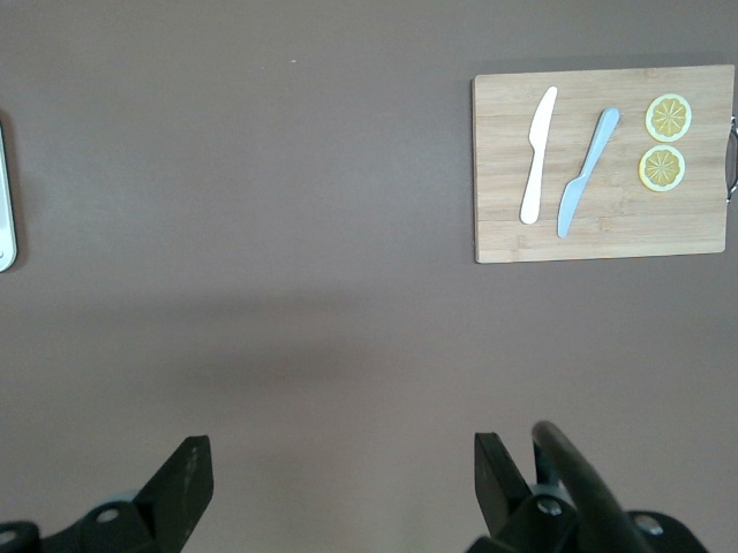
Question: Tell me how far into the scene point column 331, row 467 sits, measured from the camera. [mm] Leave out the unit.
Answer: 626

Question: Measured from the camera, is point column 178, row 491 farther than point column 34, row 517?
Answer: no

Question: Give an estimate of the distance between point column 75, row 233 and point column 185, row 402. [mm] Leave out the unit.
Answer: 270

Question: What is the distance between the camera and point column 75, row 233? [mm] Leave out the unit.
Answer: 587

